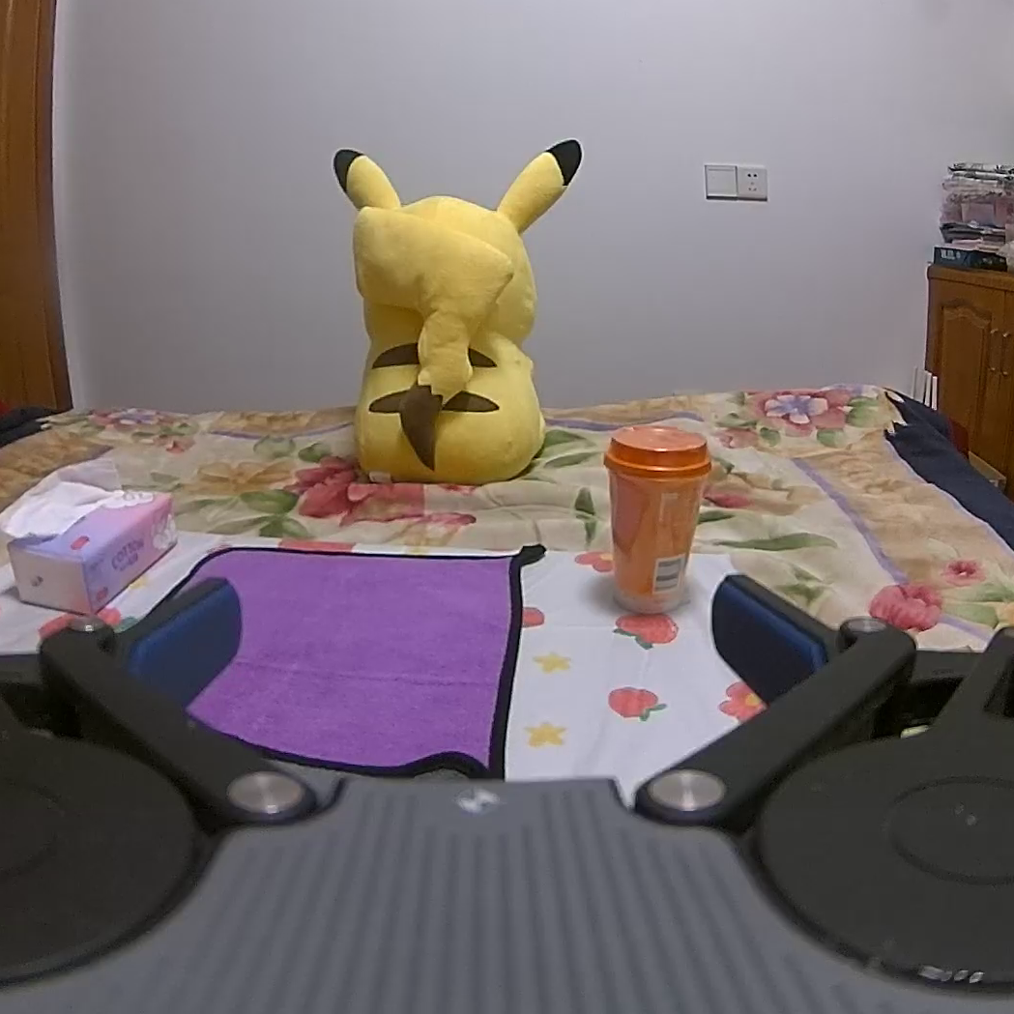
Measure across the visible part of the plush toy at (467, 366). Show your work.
Real span ≈ 34.8 cm
Edges: (459, 200), (473, 483)
Apparent span = sqrt((473 - 459)^2 + (483 - 200)^2) = 283 px
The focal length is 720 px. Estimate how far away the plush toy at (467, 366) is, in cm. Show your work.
Distance = focal length * real span / apparent span = 720 * 34.8 / 283 = 88.5 cm
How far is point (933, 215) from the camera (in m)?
1.626
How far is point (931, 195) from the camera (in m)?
1.613
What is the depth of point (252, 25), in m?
1.662
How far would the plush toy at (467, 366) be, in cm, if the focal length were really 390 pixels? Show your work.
Distance = focal length * real span / apparent span = 390 * 34.8 / 283 = 48.0 cm
